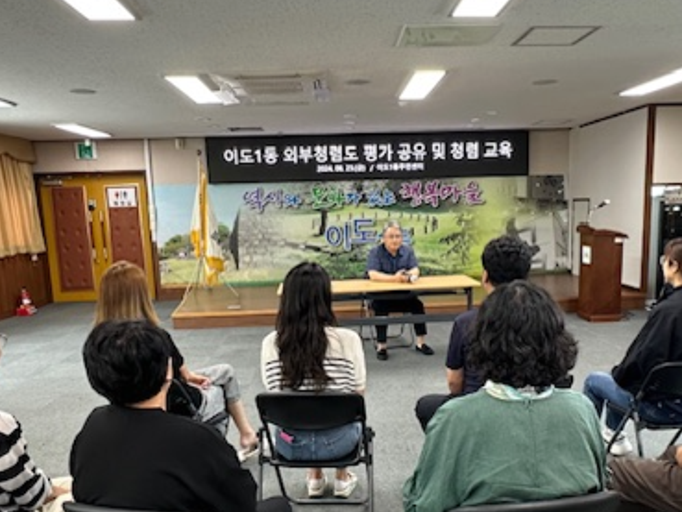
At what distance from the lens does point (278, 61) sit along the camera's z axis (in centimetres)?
443

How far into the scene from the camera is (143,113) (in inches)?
259

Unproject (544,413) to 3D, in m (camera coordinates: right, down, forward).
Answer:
(0.49, 0.38, 1.27)

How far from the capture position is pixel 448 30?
145 inches

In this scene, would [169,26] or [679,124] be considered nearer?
[169,26]

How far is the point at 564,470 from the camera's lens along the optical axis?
1.26 meters

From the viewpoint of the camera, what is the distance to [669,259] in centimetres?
244

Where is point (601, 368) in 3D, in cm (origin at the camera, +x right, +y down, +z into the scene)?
(214, 93, 432)

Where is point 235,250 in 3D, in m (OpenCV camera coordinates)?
(-1.63, -0.06, 8.92)

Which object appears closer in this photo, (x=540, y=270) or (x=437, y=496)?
(x=437, y=496)

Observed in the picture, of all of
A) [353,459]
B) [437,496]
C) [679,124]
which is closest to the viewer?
[437,496]

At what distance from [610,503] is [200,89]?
16.5 feet

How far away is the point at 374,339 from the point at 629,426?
2.75 metres

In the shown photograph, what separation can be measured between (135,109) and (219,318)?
2.46 metres

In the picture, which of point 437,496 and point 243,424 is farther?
point 243,424

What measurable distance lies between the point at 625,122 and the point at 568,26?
4271 millimetres

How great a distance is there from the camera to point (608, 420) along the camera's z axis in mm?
2798

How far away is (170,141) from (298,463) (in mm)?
7519

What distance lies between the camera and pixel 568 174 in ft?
28.8

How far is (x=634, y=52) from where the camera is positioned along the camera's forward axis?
4.29 meters

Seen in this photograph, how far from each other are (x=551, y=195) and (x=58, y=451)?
307 inches

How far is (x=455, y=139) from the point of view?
857 cm

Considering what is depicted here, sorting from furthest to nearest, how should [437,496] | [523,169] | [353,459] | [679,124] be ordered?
[523,169] > [679,124] > [353,459] > [437,496]
